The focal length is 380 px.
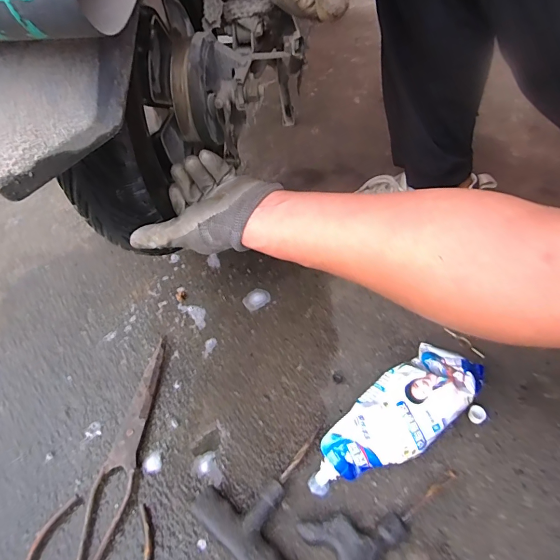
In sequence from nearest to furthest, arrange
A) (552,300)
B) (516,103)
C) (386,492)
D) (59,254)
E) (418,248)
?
(552,300), (418,248), (386,492), (59,254), (516,103)

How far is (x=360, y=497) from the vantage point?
1.230ft

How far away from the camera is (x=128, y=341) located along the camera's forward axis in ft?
1.645

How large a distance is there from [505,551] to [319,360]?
22.3 cm

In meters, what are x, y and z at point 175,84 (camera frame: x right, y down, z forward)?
(-0.115, -0.216, 0.393)

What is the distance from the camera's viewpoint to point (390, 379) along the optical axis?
0.397 meters

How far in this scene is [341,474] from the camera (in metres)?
0.376

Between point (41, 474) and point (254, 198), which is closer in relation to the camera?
point (254, 198)

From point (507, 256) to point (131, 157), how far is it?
29.4cm

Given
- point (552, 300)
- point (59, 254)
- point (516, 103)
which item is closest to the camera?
point (552, 300)

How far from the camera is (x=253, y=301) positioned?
0.524 meters

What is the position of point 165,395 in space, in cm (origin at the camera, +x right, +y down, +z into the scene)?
(-13.0, 12.7, 45.1)

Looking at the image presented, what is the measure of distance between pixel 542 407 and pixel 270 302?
0.319 m

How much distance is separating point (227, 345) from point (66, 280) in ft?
0.939

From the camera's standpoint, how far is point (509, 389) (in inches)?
16.81

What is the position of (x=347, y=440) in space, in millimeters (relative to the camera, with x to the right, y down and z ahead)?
(62, 145, 374)

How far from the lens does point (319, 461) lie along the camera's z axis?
1.290 feet

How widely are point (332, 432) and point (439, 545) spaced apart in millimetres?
117

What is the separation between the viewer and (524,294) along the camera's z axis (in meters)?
0.203

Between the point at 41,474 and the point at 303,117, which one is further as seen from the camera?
the point at 303,117

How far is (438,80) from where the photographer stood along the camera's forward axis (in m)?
0.387

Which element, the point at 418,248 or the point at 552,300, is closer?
the point at 552,300
